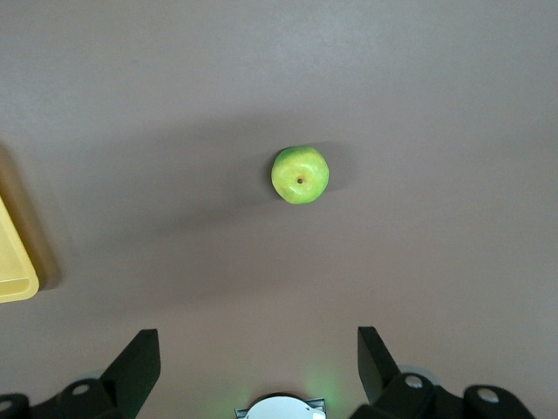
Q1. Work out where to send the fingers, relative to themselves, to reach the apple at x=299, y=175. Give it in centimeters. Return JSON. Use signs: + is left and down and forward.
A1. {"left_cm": -3.8, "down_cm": -7.4, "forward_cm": 29.7}

